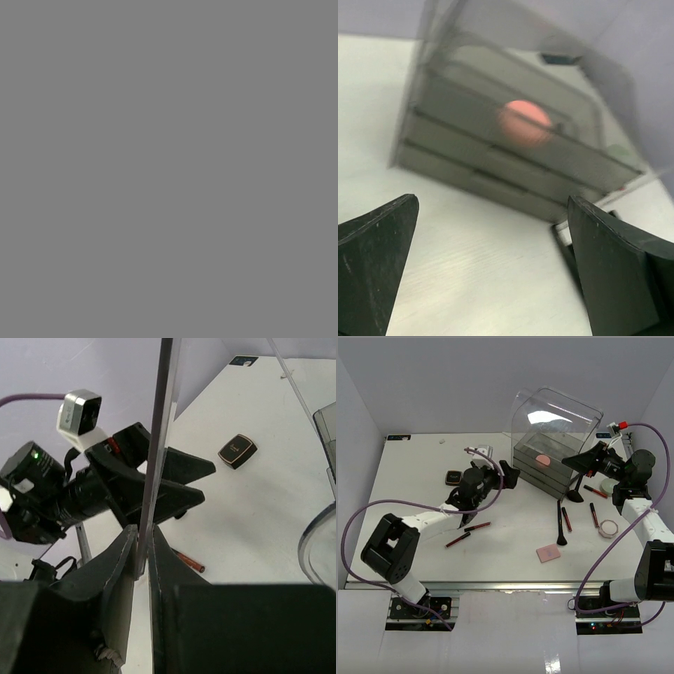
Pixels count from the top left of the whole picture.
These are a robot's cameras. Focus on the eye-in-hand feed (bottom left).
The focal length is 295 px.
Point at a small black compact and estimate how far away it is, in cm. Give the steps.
Position in the image: (238, 450)
Edge pixels: (225, 463), (249, 439)
Size in the image = √((249 − 225)² + (463 − 439)²) = 34 px
Real size ≈ 6.7 cm
Depth = focal length × real size ÷ size in the image = 295 × 6.7 ÷ 34 = 58.1 cm
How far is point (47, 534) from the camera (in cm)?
37.3
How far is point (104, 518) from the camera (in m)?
0.849
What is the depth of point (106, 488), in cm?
29.9
